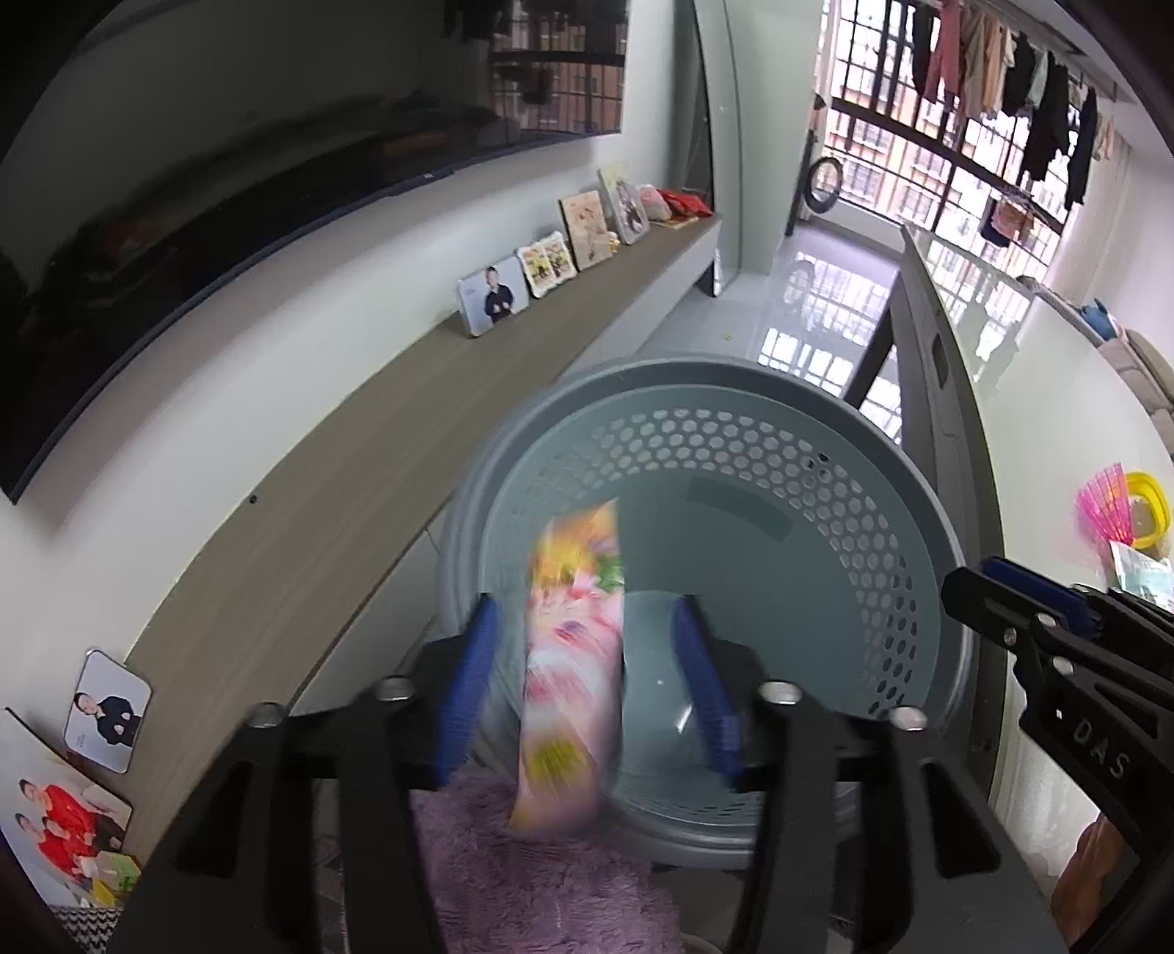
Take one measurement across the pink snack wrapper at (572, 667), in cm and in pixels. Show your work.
True size ≈ 2.7 cm
Edge pixels: (526, 665), (624, 671)
Apparent size = √((624 - 526)² + (671 - 665)²) = 98 px
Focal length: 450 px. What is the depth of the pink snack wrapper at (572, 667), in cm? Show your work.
Distance from the camera = focal length · true size / apparent size = 450 · 2.7 / 98 = 12.4 cm
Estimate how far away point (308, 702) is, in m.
0.427
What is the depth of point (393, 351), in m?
0.770
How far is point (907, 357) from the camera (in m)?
0.527
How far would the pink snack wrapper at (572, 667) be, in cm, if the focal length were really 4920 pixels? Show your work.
Distance from the camera = focal length · true size / apparent size = 4920 · 2.7 / 98 = 135.6 cm
